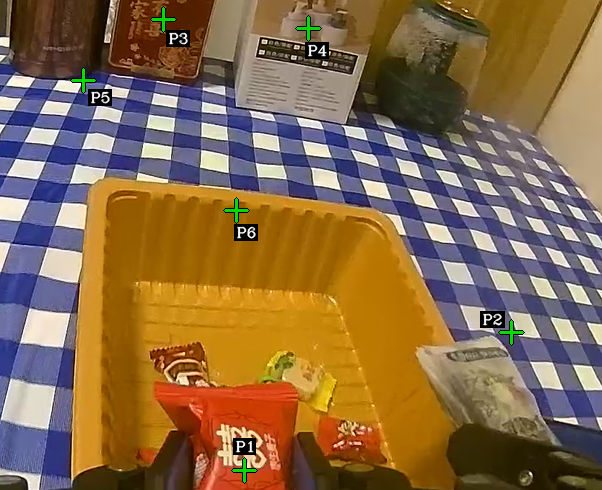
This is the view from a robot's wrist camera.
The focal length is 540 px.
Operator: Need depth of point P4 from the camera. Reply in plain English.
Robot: The camera sees point P4 at a depth of 54.8 cm.
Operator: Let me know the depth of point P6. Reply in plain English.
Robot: The z-distance from the camera to point P6 is 35.4 cm.
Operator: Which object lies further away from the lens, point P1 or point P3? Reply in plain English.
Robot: Seen from the camera, of point P1 and point P3 the further one is point P3.
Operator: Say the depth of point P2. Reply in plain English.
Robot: From where the picture was taken, point P2 is about 43.6 cm away.
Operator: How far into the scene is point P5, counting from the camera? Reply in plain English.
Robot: Point P5 has a depth from the camera of 54.8 cm.
